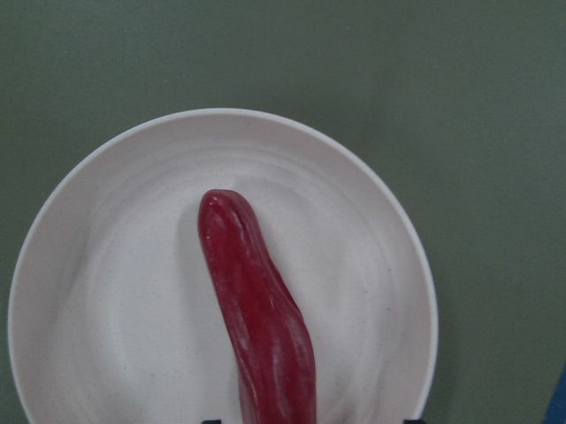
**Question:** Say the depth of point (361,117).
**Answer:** 21.1 centimetres

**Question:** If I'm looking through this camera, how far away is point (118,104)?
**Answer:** 22.3 centimetres

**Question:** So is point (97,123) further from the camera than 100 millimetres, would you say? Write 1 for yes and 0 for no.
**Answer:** 1

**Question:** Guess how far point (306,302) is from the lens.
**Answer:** 20.6 centimetres

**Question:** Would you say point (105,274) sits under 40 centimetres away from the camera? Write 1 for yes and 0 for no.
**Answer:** 1

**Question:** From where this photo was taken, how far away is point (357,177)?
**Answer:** 18.5 centimetres

